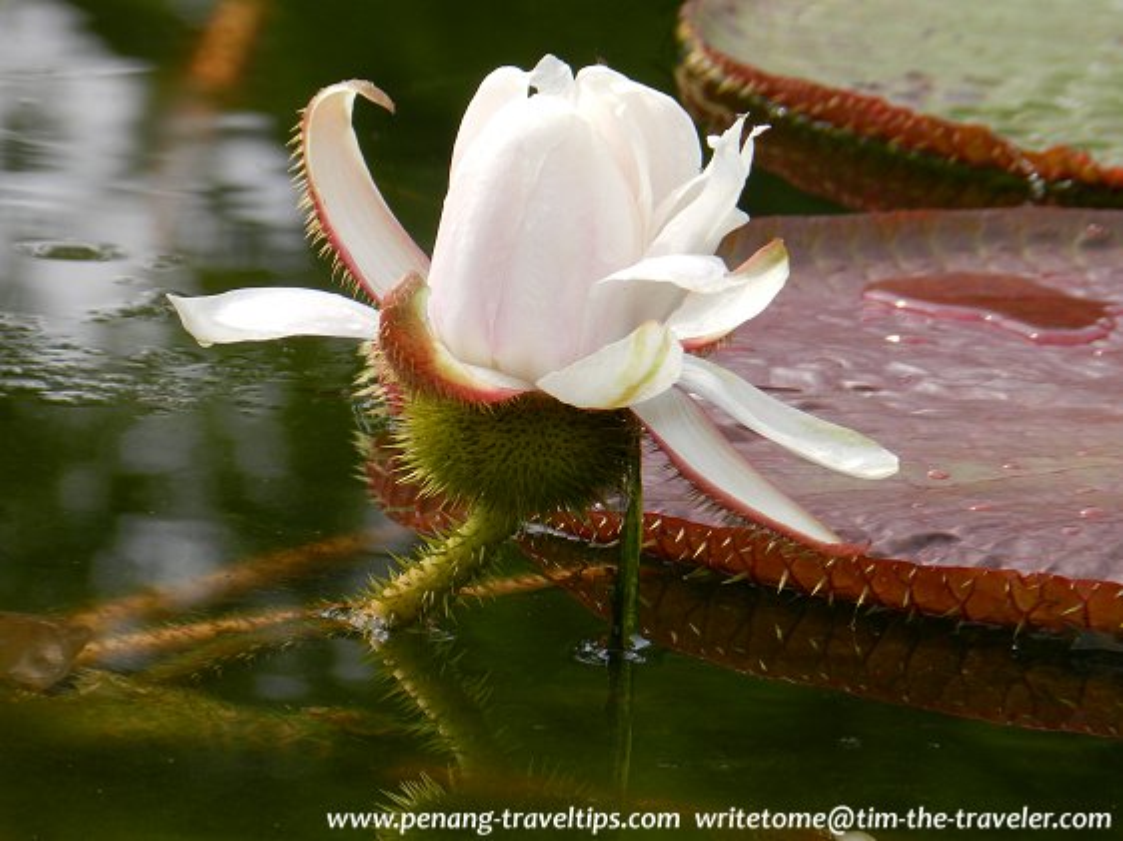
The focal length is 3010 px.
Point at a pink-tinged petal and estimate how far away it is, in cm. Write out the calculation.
Location: (530, 242)
Edges: (506, 372), (558, 96)
Size in the image = √((558 - 506)² + (372 - 96)²) = 281 px
Actual size ≈ 10.5 cm
Distance from the camera = focal length × actual size / size in the image = 3010 × 10.5 / 281 = 112.5 cm
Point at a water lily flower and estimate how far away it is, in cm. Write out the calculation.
Location: (562, 272)
Edges: (304, 170), (892, 458)
Size in the image = √((892 - 304)² + (458 - 170)²) = 655 px
Actual size ≈ 24.6 cm
Distance from the camera = focal length × actual size / size in the image = 3010 × 24.6 / 655 = 113.0 cm
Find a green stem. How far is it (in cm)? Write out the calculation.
Location: (628, 562)
Edges: (618, 656), (638, 442)
Size in the image = √((638 - 618)² + (656 - 442)²) = 215 px
Actual size ≈ 8.5 cm
Distance from the camera = focal length × actual size / size in the image = 3010 × 8.5 / 215 = 119.0 cm
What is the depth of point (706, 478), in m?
1.136
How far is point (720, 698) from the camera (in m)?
1.179
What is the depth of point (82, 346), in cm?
145.4
